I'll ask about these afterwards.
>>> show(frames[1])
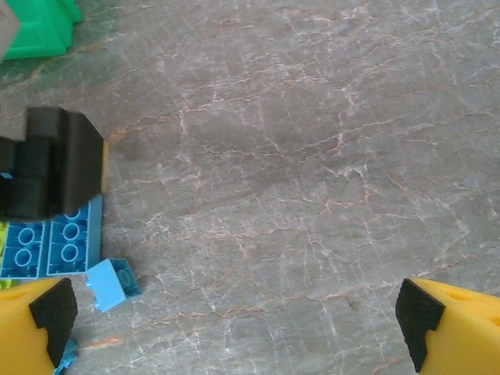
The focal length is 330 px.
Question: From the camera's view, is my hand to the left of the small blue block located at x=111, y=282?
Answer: No

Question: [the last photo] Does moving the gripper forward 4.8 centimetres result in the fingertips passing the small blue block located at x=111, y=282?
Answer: No

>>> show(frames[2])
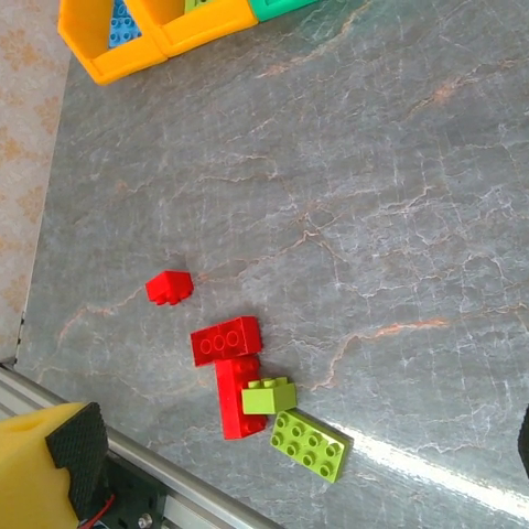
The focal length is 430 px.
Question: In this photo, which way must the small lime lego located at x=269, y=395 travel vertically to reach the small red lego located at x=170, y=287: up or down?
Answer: up

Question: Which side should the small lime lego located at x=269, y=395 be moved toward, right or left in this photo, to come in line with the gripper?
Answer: right

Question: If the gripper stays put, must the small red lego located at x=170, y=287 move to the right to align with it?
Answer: Yes

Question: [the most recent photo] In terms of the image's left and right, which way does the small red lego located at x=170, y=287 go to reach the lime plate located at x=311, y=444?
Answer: right

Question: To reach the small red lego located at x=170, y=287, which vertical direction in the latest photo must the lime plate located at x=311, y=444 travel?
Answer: up

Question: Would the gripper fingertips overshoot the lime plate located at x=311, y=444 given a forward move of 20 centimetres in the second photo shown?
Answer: Yes

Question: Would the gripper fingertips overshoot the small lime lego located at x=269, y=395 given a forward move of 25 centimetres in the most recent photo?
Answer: Yes

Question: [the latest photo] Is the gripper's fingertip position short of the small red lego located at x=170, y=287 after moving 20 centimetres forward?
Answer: Yes

